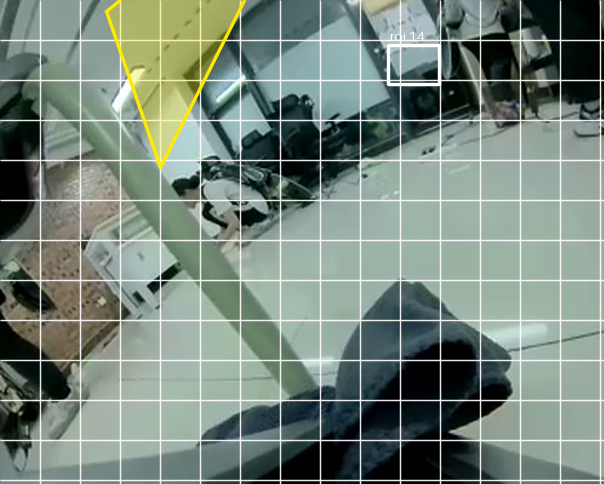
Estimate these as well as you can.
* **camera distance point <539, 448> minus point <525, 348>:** -3.1 inches
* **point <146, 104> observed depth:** 165.9 inches
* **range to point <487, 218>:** 17.5 inches
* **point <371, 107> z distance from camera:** 123.8 inches
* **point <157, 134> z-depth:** 172.6 inches
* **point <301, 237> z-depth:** 45.9 inches
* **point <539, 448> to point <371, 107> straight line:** 142.0 inches
